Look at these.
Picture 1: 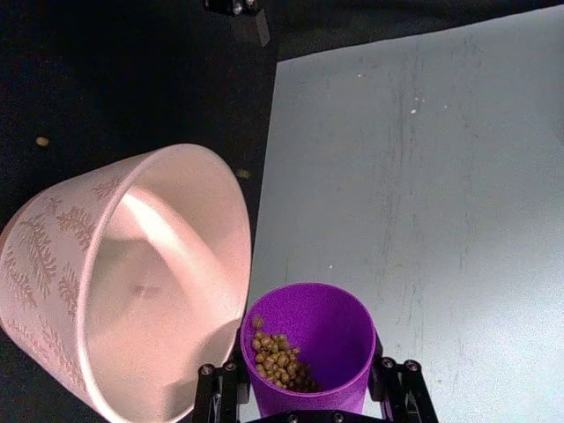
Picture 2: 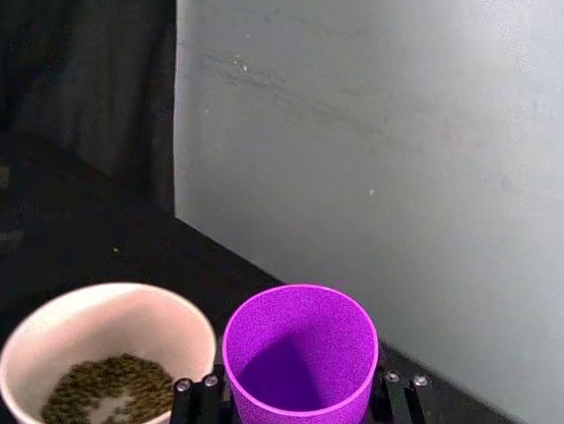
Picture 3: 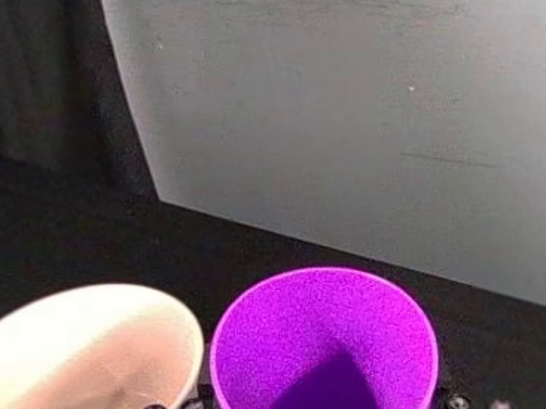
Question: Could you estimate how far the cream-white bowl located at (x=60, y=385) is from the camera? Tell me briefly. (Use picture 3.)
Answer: Depth: 36.1 cm.

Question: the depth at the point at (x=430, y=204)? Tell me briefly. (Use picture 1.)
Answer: It's about 65.6 cm away.

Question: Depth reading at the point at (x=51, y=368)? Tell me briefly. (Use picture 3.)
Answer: Maybe 35.7 cm.

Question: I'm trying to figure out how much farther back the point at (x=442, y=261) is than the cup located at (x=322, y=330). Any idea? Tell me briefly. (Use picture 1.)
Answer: 47.4 cm.

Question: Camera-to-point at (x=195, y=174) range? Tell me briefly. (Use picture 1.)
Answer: Roughly 19.2 cm from the viewpoint.

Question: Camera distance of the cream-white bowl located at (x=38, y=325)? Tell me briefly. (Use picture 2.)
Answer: Roughly 27.6 cm from the viewpoint.

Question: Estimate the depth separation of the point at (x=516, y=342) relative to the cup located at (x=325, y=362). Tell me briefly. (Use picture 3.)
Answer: My estimate is 22.9 cm.

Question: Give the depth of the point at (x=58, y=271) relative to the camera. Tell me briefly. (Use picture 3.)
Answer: Close to 51.9 cm.

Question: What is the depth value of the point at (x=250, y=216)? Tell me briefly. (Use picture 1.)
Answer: Roughly 41.6 cm from the viewpoint.

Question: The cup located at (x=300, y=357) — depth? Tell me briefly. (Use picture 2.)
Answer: Estimated at 16.6 cm.

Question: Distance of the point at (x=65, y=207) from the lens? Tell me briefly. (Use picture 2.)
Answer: The depth is 54.9 cm.

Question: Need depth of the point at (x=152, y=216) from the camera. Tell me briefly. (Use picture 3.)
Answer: The depth is 57.8 cm.

